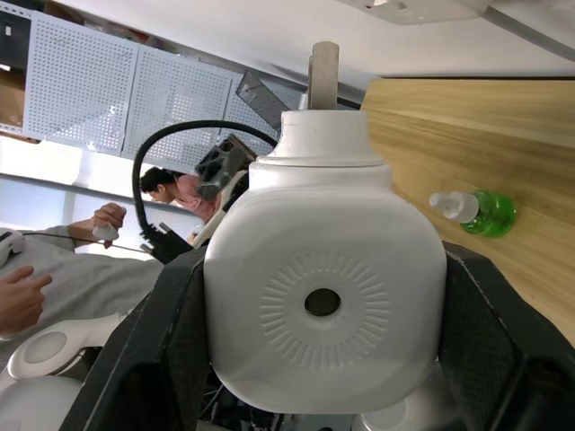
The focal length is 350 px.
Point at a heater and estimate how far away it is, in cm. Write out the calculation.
Position in the image: (325, 296)
Edges: (324, 110), (324, 413)
Apparent size = 413 − 110 = 303 px
Physical size ≈ 7.2 cm
Depth = focal length × physical size ÷ apparent size = 350 × 7.2 ÷ 303 = 8.3 cm
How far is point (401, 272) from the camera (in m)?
0.08
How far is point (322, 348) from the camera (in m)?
0.08
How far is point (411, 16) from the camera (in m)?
0.20
